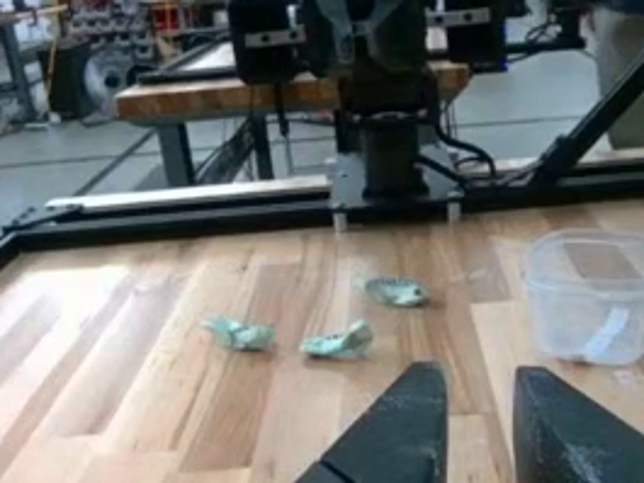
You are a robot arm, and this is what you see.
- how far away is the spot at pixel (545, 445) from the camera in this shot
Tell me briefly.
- Roughly 8.3 centimeters.
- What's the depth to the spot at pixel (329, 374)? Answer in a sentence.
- It's 49.0 centimeters away.
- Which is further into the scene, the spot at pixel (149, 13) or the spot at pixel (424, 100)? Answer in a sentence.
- The spot at pixel (149, 13) is further.
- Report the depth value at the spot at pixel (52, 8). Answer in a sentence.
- It's 444.4 centimeters away.
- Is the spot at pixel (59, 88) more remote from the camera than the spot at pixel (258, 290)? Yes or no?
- Yes.
